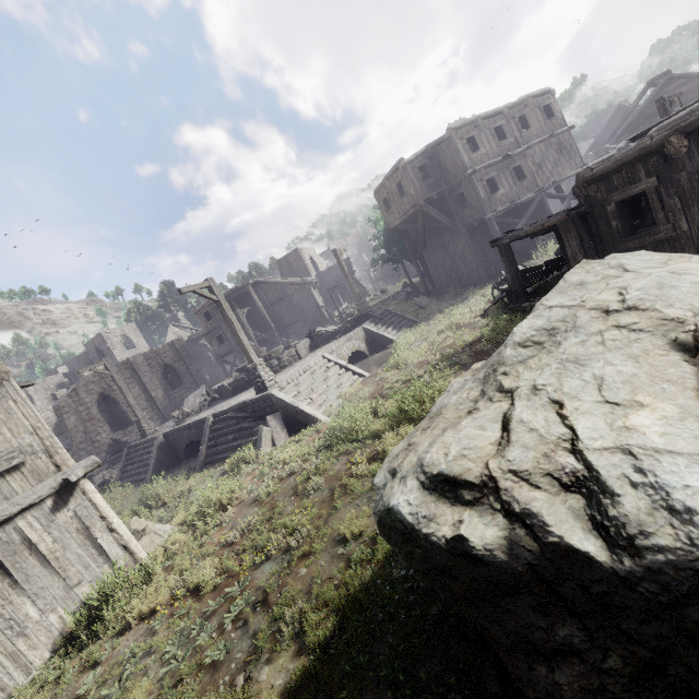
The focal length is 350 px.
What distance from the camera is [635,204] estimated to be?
9.83 meters

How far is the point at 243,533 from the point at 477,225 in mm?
21743

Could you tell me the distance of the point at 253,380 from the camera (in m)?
13.6

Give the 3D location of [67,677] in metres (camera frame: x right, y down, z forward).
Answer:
(-4.39, 5.10, 5.43)

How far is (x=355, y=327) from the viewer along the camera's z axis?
21.0m

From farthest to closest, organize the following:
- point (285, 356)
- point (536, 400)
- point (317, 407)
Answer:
point (285, 356)
point (317, 407)
point (536, 400)

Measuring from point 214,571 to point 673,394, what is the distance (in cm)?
716

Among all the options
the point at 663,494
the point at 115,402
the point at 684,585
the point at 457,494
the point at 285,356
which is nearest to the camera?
the point at 684,585

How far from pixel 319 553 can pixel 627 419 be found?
4.72 meters

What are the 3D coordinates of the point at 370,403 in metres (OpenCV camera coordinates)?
(0.72, 1.82, 11.74)

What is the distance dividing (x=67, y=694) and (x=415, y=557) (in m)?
6.52

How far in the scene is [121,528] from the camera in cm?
774

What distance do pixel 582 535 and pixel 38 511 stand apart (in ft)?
29.7

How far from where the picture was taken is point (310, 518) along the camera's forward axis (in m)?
6.48

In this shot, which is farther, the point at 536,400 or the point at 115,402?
the point at 115,402

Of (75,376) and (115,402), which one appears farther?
(75,376)

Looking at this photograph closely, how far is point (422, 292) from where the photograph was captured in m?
35.3

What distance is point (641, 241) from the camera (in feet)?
28.1

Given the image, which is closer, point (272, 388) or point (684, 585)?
point (684, 585)

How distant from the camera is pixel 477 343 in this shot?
36.7 feet

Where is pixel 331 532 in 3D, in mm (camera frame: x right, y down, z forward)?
(-300, 3047, 5820)

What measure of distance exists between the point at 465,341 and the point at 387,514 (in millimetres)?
10856

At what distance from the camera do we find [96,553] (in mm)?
7289
